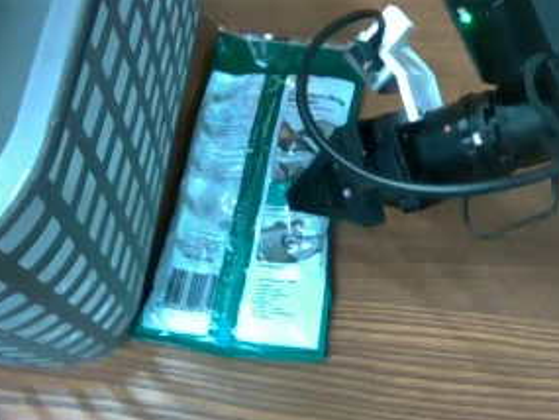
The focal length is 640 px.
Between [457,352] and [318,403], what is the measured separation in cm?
10.9

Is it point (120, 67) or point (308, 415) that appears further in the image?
point (308, 415)

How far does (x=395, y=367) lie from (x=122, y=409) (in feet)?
0.642

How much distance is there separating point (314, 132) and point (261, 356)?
0.554 feet

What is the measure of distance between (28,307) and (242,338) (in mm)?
175

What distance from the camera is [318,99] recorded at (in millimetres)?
546

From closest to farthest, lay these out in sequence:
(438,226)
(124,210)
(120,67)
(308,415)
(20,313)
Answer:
(20,313) < (120,67) < (124,210) < (308,415) < (438,226)

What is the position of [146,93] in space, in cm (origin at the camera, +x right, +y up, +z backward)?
(-8.0, 7.2, -40.6)

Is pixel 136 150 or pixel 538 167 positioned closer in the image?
pixel 538 167

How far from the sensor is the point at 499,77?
34.8cm

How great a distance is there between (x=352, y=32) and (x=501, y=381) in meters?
0.334

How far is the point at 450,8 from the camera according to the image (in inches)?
13.76

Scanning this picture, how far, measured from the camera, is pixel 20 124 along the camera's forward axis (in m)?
0.230

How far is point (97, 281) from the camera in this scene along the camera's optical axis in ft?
1.213

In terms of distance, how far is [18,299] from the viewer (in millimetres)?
304

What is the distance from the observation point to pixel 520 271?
481 mm

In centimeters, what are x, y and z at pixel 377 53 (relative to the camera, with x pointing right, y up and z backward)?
(6.5, 10.3, -41.4)

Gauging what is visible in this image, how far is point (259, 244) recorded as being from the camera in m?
0.494

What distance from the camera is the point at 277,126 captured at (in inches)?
21.35

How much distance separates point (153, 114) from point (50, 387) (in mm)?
210

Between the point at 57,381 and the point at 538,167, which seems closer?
the point at 538,167

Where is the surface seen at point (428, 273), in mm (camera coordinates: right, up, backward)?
(117, -50, -488)

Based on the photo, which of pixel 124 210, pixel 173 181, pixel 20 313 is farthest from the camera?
pixel 173 181
